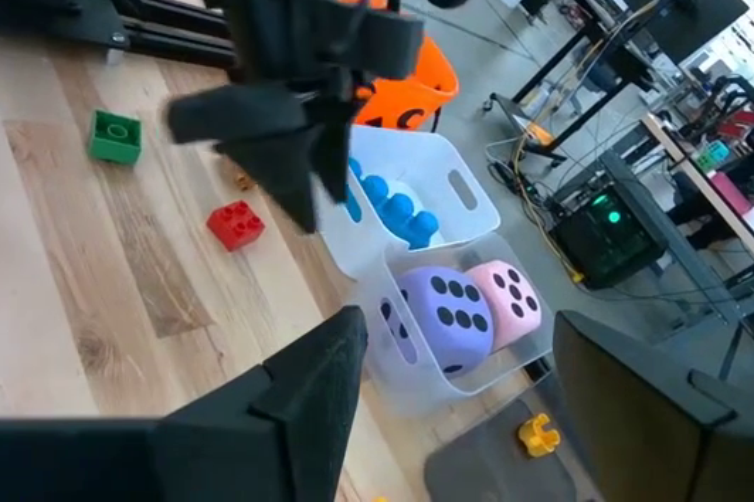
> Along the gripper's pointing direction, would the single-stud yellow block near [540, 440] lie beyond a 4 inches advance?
Yep.
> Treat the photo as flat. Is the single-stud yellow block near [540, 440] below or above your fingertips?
Below.
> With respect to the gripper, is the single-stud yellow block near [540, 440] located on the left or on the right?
right
